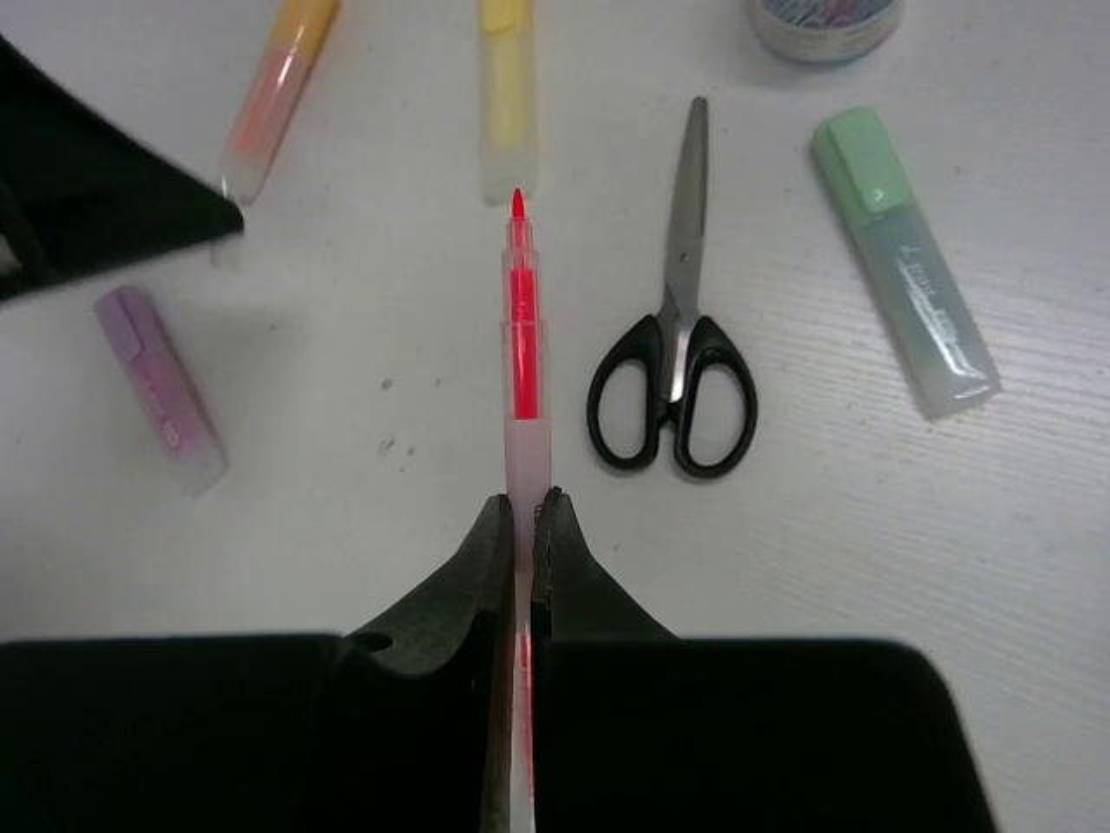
Cutting a strip off one side of this photo to lose the green highlighter at <946, 360> but keep the orange highlighter at <299, 35>, which side should I cut, right or left?

right

Pushed sideways the short way to the frame's border, which border does the green highlighter at <946, 360> hit, right or left?

right

From the camera's view, would pushing the black-handled scissors on its right side make it slide toward the orange highlighter at <299, 35>?

yes

